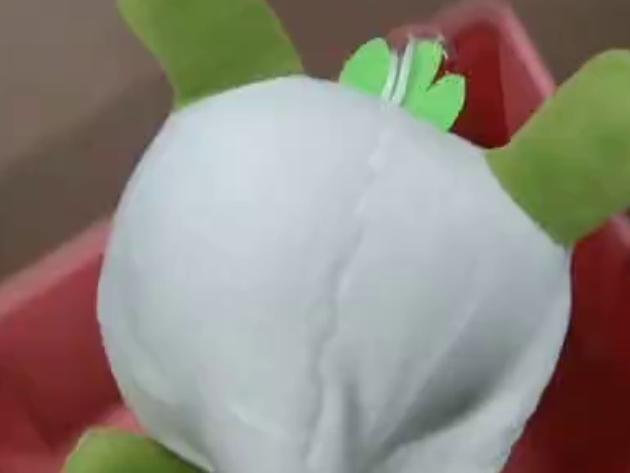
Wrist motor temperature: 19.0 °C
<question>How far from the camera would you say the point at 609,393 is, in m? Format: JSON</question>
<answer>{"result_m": 0.330}</answer>
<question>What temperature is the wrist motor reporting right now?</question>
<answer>The wrist motor is reporting 19.0 °C.</answer>
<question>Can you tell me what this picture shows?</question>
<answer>A round white stuffed toy with olive-green limbs and a bright green petal-shaped piece rests in a red container.</answer>
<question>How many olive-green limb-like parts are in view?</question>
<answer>Three</answer>
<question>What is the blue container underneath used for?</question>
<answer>The container is red, not blue.</answer>
